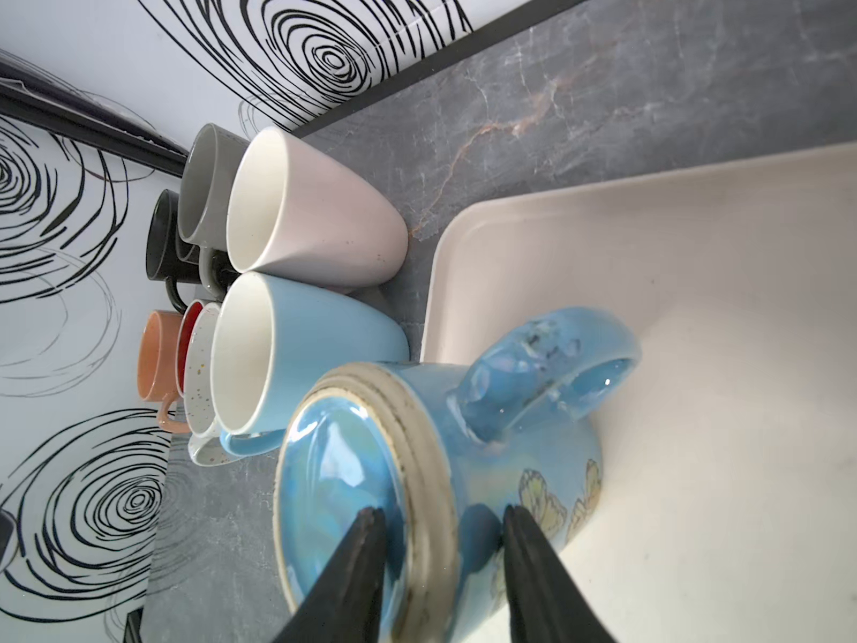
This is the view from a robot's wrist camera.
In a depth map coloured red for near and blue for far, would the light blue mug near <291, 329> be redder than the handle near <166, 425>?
yes
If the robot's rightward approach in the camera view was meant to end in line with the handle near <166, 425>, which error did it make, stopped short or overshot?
overshot
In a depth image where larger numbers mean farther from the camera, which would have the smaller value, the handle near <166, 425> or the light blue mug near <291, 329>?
the light blue mug
